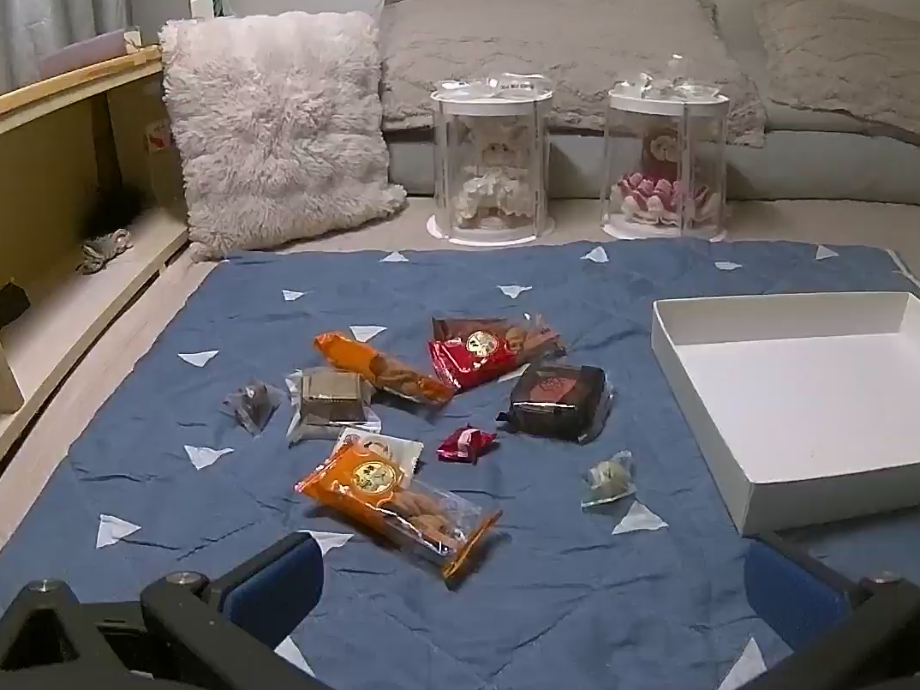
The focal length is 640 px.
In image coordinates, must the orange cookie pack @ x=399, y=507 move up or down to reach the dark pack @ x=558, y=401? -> Up
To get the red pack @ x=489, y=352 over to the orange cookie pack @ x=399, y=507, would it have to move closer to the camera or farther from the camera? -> Closer
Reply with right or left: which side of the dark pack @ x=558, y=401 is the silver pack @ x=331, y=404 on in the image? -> Left
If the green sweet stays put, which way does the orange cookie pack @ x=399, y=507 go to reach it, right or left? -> Right
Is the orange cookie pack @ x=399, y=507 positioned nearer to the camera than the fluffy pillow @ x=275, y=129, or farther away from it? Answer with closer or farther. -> Closer
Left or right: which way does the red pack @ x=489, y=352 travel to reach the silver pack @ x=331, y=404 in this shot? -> Left
